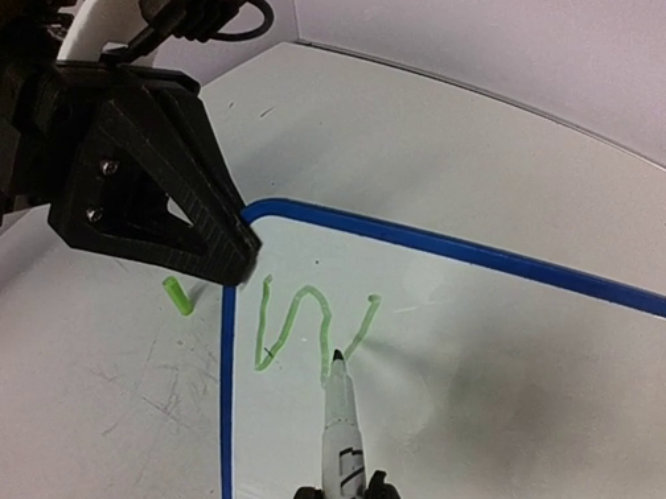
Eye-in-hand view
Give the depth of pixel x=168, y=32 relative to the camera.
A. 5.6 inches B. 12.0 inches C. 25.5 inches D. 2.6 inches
A
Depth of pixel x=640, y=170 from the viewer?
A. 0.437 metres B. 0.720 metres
A
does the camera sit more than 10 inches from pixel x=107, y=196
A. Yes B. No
B
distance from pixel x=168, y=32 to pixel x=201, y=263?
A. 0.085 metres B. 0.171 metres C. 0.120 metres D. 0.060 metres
A
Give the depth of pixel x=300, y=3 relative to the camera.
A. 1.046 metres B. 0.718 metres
B
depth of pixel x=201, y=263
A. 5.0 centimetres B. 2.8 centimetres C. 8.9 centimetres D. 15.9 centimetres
D
